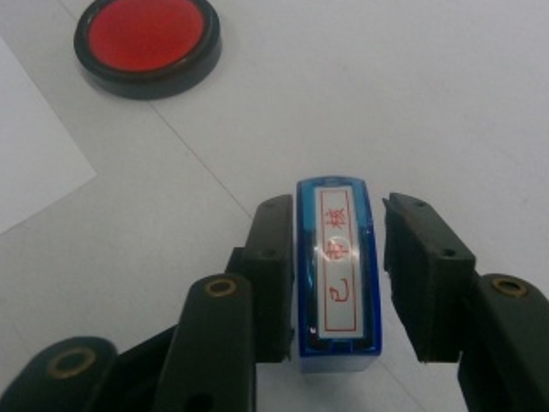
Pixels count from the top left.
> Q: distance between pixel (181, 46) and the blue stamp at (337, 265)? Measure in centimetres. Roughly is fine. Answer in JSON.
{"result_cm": 14}
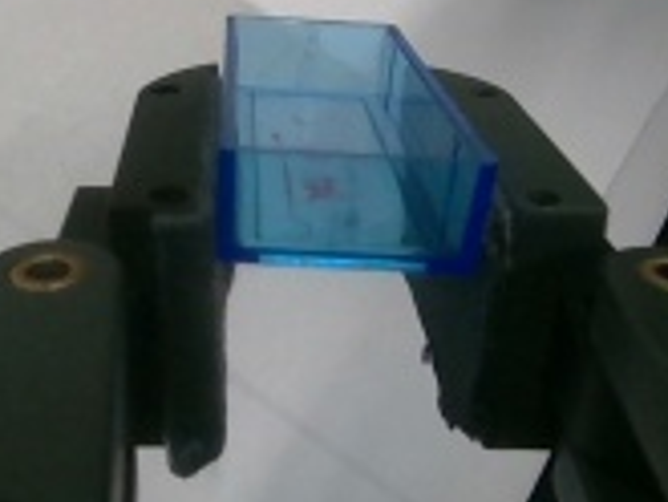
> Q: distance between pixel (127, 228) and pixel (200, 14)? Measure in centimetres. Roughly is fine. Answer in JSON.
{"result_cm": 17}
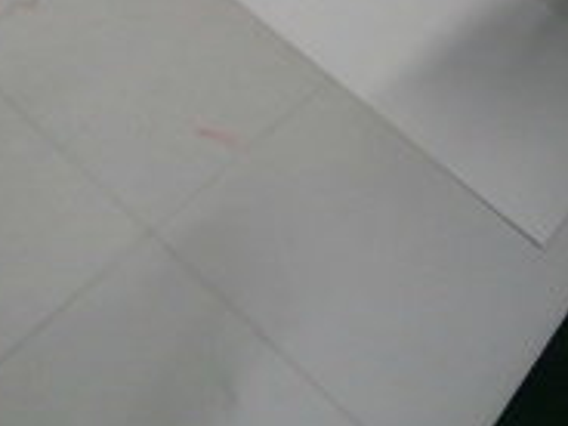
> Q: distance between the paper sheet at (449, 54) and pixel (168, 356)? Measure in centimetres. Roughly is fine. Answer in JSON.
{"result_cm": 16}
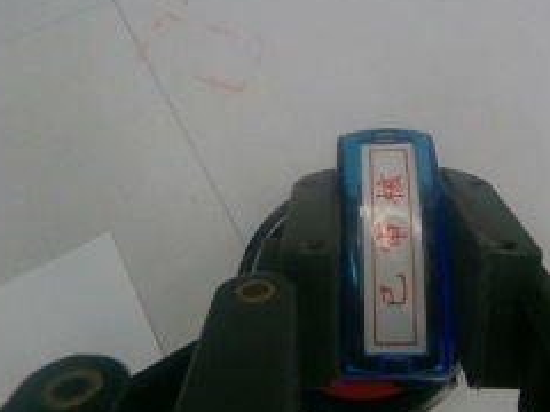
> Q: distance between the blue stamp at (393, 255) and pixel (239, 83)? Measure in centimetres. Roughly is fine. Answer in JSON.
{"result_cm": 11}
